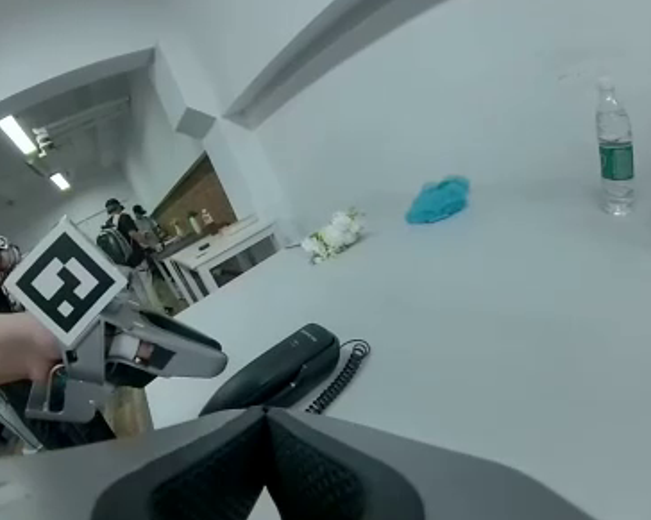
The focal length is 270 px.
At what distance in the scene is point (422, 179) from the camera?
1.05 meters

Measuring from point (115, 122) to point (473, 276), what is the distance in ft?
16.51

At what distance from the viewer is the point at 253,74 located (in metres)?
1.19

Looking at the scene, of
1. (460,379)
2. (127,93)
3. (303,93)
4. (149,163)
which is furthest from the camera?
(149,163)

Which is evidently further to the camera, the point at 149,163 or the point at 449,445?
the point at 149,163

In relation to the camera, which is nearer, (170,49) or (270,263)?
(270,263)

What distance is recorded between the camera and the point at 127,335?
16.7cm

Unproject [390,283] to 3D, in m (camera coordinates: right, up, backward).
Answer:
(0.114, -0.040, -0.475)

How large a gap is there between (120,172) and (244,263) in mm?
4086

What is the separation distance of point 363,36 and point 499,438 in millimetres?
1232

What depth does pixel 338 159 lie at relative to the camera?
1.30 meters

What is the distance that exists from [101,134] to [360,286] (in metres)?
5.17

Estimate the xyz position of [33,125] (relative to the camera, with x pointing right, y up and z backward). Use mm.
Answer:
(-3483, 1799, -1979)

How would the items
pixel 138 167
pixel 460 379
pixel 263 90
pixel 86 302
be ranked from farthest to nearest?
pixel 138 167
pixel 263 90
pixel 460 379
pixel 86 302

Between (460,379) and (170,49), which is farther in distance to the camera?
(170,49)

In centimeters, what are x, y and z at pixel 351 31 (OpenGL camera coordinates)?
(14.0, 90.3, -92.2)

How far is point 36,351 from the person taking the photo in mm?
128

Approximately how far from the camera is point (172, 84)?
4.562 ft

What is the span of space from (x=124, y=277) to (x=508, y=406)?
0.33 m

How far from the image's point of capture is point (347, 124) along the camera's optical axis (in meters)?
1.17

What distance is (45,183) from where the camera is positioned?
3.25 metres

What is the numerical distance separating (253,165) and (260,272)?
3.743ft

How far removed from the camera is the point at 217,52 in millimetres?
1266
